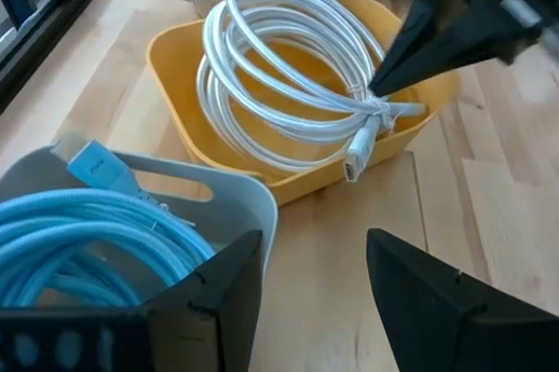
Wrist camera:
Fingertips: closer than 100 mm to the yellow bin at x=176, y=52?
no

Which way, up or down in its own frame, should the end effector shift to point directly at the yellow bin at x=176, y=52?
up

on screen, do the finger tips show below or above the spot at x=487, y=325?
above

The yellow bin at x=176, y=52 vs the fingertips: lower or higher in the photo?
higher

